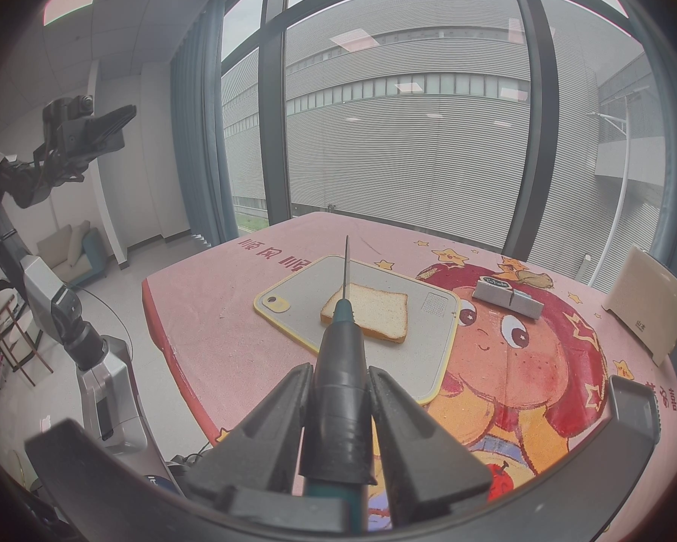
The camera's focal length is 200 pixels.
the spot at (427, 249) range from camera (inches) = 17
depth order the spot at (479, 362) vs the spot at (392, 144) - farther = spot at (392, 144)
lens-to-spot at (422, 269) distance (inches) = 14
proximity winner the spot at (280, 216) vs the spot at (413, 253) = spot at (413, 253)
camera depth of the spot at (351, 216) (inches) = 45
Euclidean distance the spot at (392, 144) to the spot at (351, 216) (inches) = 18
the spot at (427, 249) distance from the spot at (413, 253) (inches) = 2
